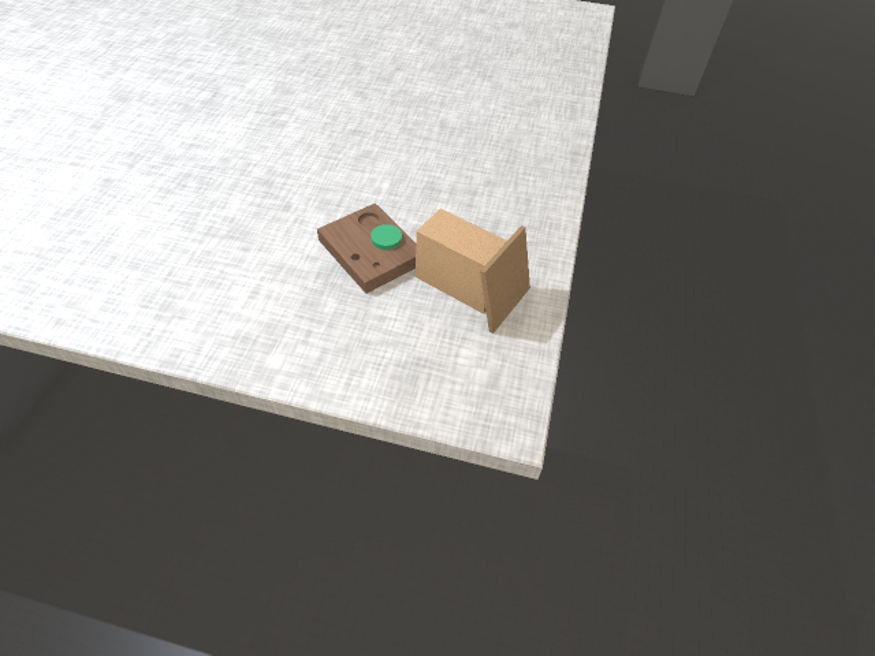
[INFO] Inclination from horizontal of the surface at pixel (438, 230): 0°
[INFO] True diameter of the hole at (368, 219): 0.026 metres
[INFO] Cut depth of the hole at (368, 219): 0.006 metres
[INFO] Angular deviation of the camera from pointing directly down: 38°
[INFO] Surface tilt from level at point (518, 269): 76°
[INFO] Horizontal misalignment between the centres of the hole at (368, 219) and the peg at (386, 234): 0.042 metres
